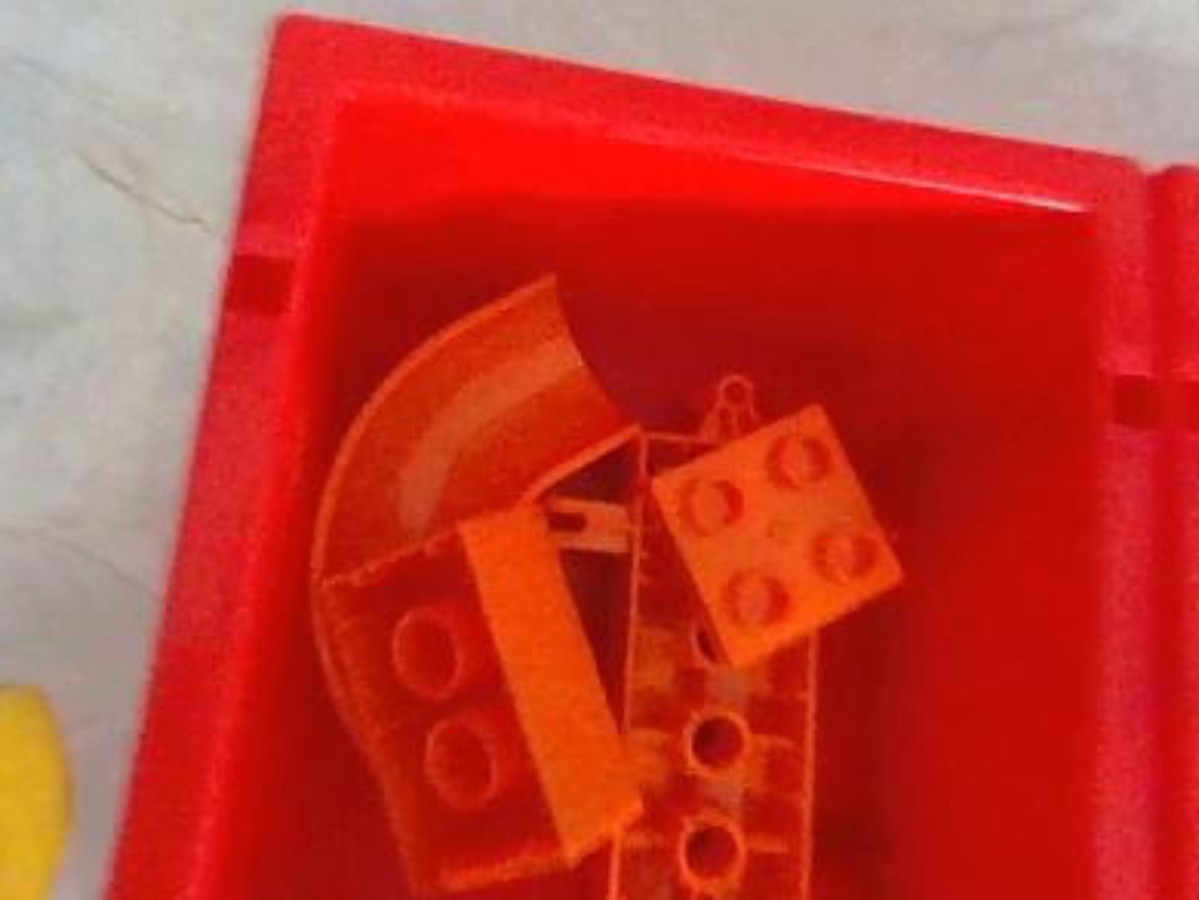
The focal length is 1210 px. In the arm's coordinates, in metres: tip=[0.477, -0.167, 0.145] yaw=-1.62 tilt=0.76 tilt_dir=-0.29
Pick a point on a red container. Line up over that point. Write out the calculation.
Red container: pixel (917, 277)
Going straight down, the gripper lands at: (513, 705)
Gap right in the image ≈ 0.062 m
Gap up in the image ≈ 0.063 m
Image right, in the arm's axes = (cos(yaw), sin(yaw)) = (cos(-1.62), sin(-1.62)) = (-0.049, -0.999)
Image up, in the arm's axes = (-sin(yaw), cos(yaw)) = (0.999, -0.049)
Move = gap right × image right + gap up × image up = 0.062 × (-0.049, -0.999) + 0.063 × (0.999, -0.049) = (0.060, -0.065) m
Target = tip + move = (0.477, -0.167) + (0.060, -0.065) = (0.537, -0.232) m
Distance to move = √(0.060² + (-0.065)²) = 0.088 m
Lined up before moving (within 0.02 m)? 0.088 ≥ 0.02, so no
